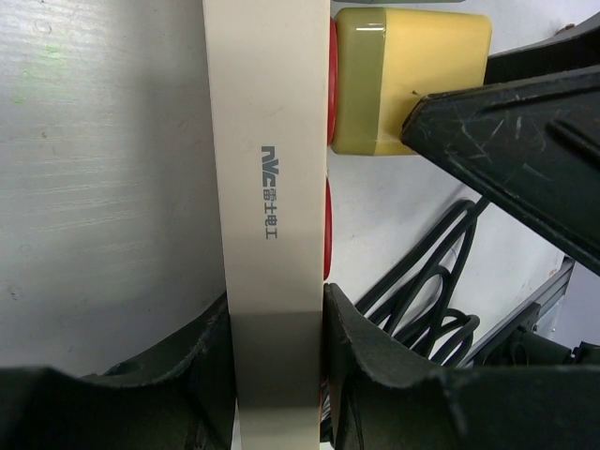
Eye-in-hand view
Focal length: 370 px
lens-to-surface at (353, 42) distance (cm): 9.9
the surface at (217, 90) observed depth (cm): 8.4
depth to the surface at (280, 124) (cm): 8.9
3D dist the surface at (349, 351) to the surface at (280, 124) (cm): 5.6
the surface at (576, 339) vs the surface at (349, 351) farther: surface at (576, 339)
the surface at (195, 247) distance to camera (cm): 13.4
